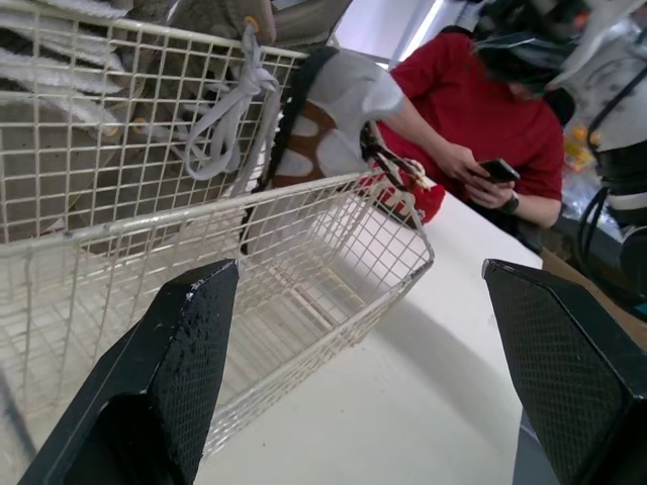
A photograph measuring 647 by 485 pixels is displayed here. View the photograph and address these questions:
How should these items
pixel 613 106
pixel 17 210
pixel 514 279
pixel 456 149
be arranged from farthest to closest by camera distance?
pixel 456 149, pixel 613 106, pixel 17 210, pixel 514 279

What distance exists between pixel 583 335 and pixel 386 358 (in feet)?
0.96

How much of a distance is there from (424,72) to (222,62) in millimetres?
972

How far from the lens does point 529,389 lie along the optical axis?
0.08 metres

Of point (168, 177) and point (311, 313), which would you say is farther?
point (311, 313)

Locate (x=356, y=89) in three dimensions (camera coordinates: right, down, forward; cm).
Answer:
(1.7, -8.7, 22.2)

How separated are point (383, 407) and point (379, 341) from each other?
6.6 cm

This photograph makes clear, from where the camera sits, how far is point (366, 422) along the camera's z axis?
28.8cm

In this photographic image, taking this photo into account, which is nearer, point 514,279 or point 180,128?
point 514,279

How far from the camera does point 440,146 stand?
3.371 feet

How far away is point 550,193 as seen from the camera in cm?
119.2

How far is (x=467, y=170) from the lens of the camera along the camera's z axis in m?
0.99

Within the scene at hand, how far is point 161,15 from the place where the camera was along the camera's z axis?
166 mm

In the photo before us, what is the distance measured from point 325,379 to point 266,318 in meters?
0.07

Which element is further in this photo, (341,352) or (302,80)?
(341,352)

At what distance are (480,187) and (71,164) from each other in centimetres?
97.7

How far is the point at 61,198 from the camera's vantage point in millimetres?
205

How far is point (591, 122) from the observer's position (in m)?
0.30

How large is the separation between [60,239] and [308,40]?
0.18 metres

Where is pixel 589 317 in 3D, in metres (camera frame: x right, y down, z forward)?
(0.045, 0.012, 0.067)

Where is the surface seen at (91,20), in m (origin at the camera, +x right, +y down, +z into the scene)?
(-0.085, -0.082, 0.142)

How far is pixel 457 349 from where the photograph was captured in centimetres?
40.0

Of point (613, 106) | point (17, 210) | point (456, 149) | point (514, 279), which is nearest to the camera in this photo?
point (514, 279)
